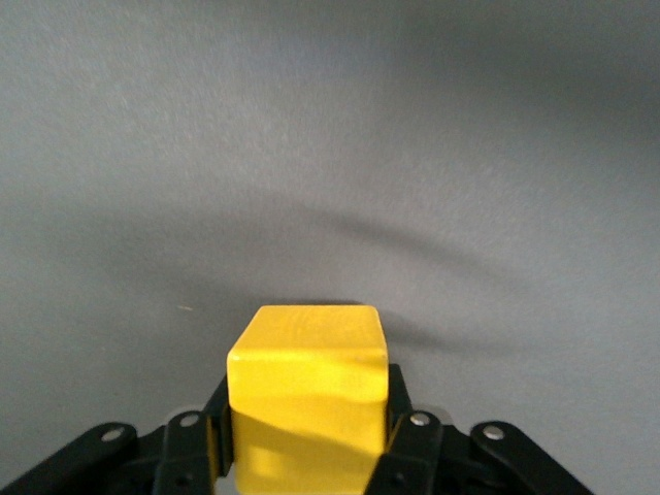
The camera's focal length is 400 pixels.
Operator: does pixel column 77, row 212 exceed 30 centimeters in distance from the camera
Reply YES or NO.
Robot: NO
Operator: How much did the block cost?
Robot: The photo doesn't show what the block cost, so I can't tell.
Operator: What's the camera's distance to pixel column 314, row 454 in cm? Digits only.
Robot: 13.0
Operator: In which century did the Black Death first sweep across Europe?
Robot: The Black Death swept across Europe in the 14th century.
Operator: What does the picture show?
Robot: A black gripper holds a bright yellow block with rounded edges in front of a plain grey surface.
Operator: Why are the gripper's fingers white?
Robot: They aren't white; the gripper's fingers are black.
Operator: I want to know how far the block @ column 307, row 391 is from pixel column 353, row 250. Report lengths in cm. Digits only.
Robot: 7.3
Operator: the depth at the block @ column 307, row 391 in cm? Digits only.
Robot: 12.8
